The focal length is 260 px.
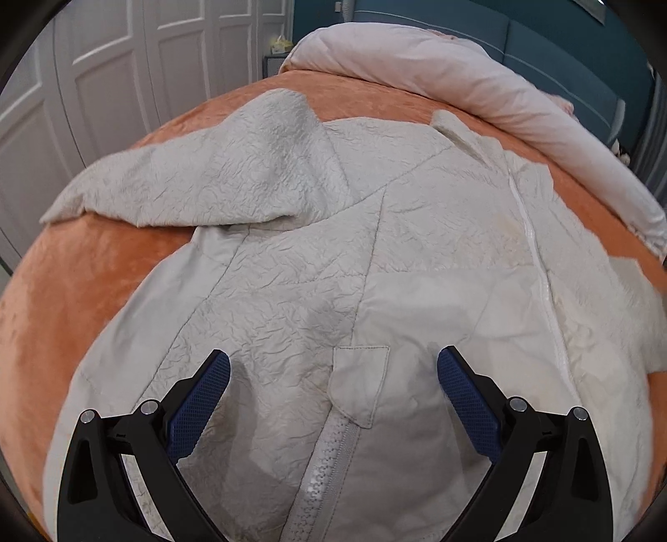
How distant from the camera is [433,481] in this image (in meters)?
0.076

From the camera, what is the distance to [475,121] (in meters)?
0.520

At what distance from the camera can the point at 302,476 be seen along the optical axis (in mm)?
83

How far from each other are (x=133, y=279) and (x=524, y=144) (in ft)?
2.850

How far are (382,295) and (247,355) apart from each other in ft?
0.262

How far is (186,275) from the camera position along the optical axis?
156 millimetres

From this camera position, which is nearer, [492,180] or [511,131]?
[492,180]

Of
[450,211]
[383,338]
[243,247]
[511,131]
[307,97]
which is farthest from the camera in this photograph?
[511,131]

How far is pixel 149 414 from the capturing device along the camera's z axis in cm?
5.8

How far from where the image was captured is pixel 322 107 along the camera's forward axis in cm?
40.1

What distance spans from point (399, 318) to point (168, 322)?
13.6cm

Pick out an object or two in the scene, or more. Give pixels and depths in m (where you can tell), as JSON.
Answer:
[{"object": "main zipper", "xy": [540, 266], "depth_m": 0.189}, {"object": "orange bed cover", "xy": [83, 271]}, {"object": "rolled pale duvet", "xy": [479, 84], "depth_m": 0.464}]

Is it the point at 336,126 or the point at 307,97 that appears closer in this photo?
the point at 336,126

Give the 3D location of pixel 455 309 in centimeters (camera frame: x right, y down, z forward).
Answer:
(6.8, 1.7, 13.6)

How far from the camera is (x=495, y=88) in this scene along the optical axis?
45.0cm

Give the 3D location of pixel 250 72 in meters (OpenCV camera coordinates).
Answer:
(-0.523, -1.276, 1.139)

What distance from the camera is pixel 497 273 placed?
165mm

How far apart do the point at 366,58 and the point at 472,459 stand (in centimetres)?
86.6
